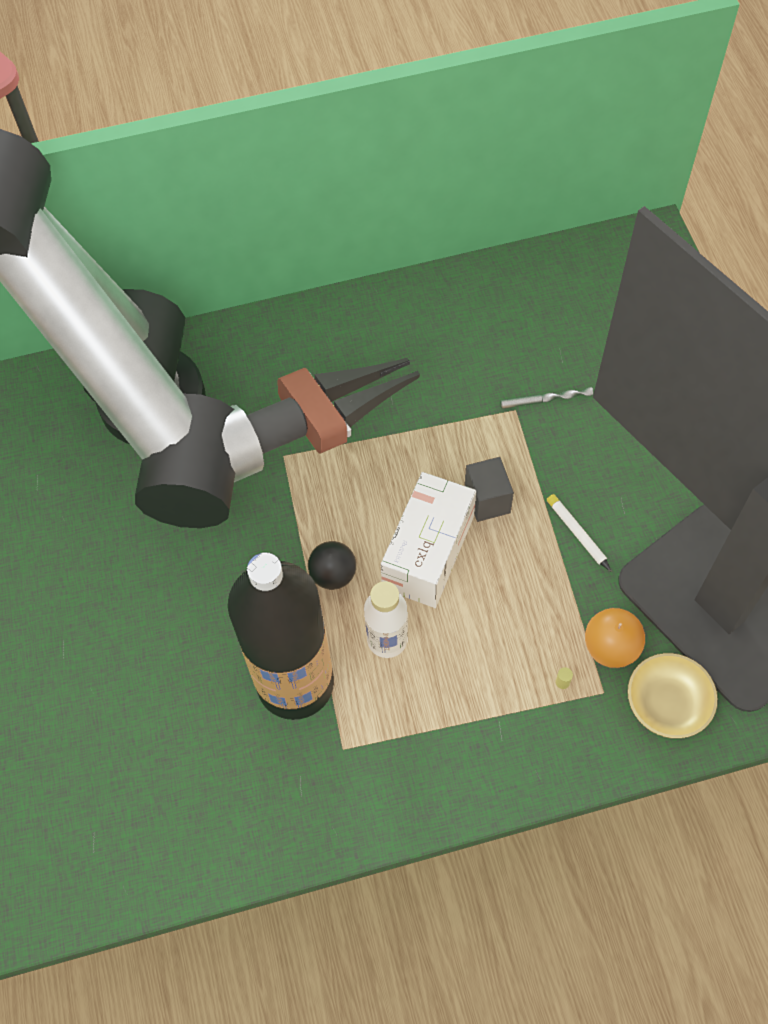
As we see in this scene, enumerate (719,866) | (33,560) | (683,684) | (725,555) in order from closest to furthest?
1. (725,555)
2. (683,684)
3. (33,560)
4. (719,866)

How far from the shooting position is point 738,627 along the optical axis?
1.361m

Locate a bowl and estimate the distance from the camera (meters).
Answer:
(672, 695), 1.332 meters

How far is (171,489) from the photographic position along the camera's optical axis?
49.31 inches

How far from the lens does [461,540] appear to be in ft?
4.615

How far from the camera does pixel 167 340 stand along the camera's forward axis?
4.611 feet

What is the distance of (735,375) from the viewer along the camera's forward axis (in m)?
1.100

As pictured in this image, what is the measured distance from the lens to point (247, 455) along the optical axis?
129.9cm

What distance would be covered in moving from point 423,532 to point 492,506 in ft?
0.341

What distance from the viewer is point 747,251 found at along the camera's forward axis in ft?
8.349

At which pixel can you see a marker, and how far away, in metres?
[578,531], 1.419 metres

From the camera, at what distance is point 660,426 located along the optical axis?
1.265m

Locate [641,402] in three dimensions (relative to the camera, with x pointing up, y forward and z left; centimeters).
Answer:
(11.6, 126.8, -27.3)

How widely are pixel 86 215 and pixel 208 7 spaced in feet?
5.850

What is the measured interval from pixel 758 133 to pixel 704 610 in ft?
5.598

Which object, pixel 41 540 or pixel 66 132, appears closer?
pixel 41 540

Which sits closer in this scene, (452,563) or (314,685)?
(314,685)

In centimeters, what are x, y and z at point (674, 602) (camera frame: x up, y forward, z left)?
(-10.4, 137.7, -33.4)

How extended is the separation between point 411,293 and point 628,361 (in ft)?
1.442
